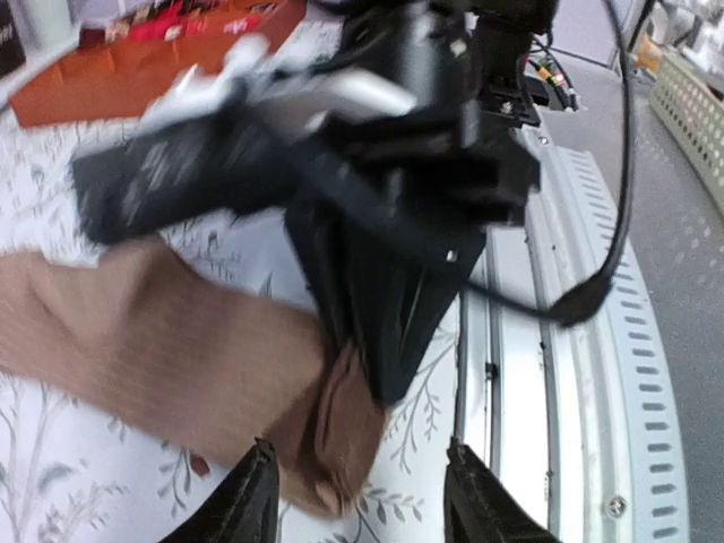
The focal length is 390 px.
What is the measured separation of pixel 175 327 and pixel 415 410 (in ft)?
0.377

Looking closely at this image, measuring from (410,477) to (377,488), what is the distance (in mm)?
14

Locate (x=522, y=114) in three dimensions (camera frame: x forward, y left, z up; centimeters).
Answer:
(31.6, -15.1, 14.0)

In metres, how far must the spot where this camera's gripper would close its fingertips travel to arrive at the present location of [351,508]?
0.053

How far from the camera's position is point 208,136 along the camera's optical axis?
71 mm

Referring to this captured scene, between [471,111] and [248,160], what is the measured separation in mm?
59

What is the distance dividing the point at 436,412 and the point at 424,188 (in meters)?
0.096

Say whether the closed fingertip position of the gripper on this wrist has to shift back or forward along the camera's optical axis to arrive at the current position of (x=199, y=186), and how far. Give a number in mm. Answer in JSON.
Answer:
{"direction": "back", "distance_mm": 23}

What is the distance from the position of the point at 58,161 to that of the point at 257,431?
0.298m

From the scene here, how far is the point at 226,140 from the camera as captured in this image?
0.074m

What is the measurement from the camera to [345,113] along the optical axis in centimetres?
10.9

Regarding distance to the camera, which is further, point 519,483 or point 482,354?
point 482,354

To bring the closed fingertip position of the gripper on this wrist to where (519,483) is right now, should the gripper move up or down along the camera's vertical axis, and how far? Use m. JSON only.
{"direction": "down", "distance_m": 0.039}

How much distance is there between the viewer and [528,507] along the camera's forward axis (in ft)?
0.420

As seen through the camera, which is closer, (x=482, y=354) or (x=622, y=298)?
(x=482, y=354)

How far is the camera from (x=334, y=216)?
13.3cm

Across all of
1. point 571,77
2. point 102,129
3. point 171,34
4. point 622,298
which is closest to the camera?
point 622,298

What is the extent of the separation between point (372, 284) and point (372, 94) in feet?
0.186

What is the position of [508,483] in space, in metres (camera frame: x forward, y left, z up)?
(0.135, -0.062, -0.090)

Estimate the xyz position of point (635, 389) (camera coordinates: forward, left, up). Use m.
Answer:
(0.158, -0.144, -0.064)

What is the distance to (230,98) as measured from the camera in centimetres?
7.3

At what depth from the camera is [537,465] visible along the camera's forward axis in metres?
0.139

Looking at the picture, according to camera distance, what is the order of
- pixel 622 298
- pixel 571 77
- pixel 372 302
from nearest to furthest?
pixel 372 302
pixel 622 298
pixel 571 77

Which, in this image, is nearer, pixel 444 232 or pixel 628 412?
pixel 444 232

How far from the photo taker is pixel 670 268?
21.3cm

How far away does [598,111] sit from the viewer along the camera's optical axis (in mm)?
361

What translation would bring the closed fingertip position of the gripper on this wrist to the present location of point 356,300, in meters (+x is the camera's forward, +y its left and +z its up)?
(0.032, 0.001, 0.041)
